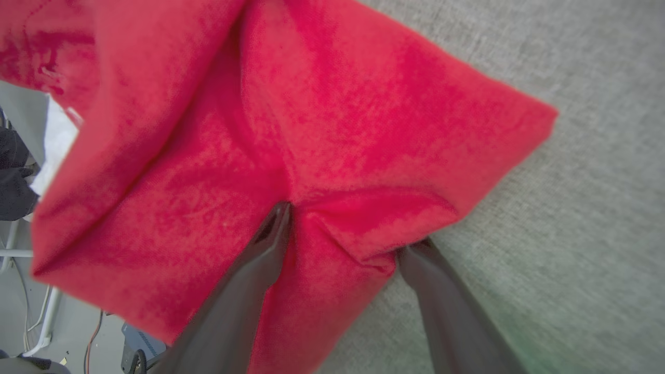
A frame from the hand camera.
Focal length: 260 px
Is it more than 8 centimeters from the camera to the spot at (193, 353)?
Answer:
Nope.
